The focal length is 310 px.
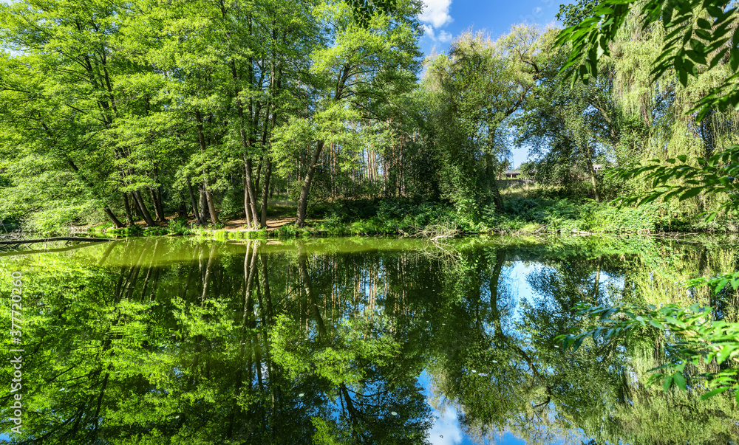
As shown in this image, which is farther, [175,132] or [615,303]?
[175,132]

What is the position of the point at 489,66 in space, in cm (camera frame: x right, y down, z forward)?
(679, -885, 1769)

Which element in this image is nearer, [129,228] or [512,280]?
[512,280]

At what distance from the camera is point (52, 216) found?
402 inches

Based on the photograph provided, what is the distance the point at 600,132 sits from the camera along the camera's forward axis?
1775 centimetres

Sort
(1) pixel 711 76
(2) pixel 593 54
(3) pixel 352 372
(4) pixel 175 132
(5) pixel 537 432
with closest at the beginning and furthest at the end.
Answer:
1. (2) pixel 593 54
2. (5) pixel 537 432
3. (3) pixel 352 372
4. (1) pixel 711 76
5. (4) pixel 175 132

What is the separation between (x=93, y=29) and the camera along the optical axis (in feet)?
48.6

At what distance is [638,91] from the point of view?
11.9 m

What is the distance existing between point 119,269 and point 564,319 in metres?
9.71

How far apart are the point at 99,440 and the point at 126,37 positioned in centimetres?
1901

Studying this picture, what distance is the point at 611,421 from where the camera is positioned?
263 centimetres

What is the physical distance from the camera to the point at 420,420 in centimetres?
280

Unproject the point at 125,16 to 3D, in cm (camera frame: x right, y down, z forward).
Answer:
(-1191, -1009, 1531)

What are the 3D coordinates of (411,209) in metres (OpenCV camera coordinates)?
(2.60, -0.77, 19.12)

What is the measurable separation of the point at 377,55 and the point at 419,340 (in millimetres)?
14297

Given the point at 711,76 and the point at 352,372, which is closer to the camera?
the point at 352,372

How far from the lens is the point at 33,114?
1419 centimetres

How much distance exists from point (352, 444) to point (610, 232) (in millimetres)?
18078

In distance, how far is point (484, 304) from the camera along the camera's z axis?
210 inches

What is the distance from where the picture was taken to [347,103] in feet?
51.7

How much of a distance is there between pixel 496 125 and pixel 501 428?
17.4m

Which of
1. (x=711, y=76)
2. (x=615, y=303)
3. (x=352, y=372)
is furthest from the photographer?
(x=711, y=76)

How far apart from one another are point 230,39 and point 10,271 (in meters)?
11.6
